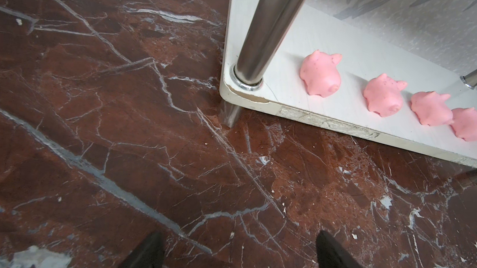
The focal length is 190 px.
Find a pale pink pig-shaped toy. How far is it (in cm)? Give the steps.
Location: (382, 91)
Opposite edges: (377, 113), (391, 78)
Size in the image = sqrt((391 - 377)**2 + (113 - 78)**2) = 38 px
True size ~ 3.8 cm
Distance from the camera = focal length * true size / size in the image = 190 * 3.8 / 38 = 19.0 cm
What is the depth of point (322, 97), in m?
0.196
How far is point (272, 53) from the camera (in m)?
0.141
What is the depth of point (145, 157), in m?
0.175
